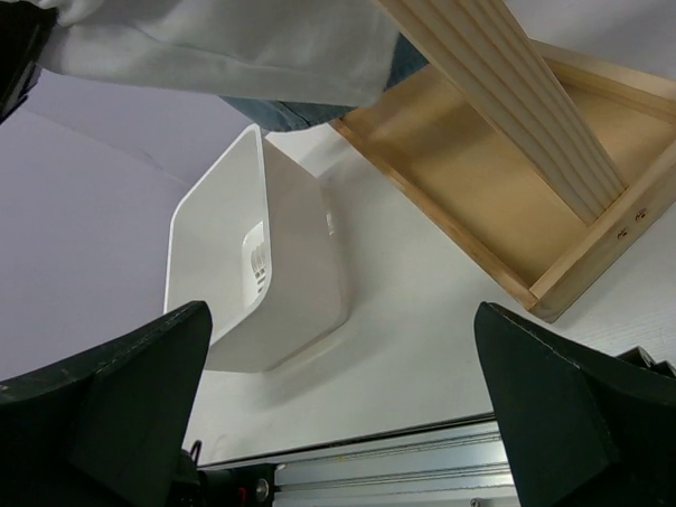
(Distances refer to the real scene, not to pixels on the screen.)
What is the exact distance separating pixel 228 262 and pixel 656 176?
695 millimetres

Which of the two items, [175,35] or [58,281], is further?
[58,281]

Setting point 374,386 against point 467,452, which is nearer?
point 467,452

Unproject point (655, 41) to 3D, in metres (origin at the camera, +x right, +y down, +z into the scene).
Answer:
(0.333, -0.222, 0.452)

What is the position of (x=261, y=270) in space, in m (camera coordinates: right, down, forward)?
(-0.141, 0.031, 0.815)

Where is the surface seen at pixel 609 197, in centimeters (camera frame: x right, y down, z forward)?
(23.3, -4.8, 37.2)

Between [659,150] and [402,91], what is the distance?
411 millimetres

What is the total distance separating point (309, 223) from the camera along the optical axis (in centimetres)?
66.5

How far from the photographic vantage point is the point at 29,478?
6.5cm

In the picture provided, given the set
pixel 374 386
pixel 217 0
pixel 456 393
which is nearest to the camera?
pixel 217 0

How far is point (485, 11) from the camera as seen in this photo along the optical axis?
230 mm

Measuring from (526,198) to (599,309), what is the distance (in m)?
0.15

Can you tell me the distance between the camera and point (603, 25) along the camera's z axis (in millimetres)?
500

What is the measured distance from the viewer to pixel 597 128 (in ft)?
1.50

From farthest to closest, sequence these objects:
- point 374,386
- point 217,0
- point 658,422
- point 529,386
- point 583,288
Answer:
1. point 374,386
2. point 583,288
3. point 217,0
4. point 529,386
5. point 658,422

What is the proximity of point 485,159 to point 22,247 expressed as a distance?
88.3 centimetres

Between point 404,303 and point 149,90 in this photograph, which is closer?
point 404,303

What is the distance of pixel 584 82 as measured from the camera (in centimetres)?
47.9

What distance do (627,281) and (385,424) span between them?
309 mm

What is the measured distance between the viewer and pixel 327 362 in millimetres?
647

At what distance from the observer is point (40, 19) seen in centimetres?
27.6

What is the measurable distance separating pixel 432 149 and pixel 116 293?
29.88 inches

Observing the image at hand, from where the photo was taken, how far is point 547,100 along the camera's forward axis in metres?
0.28
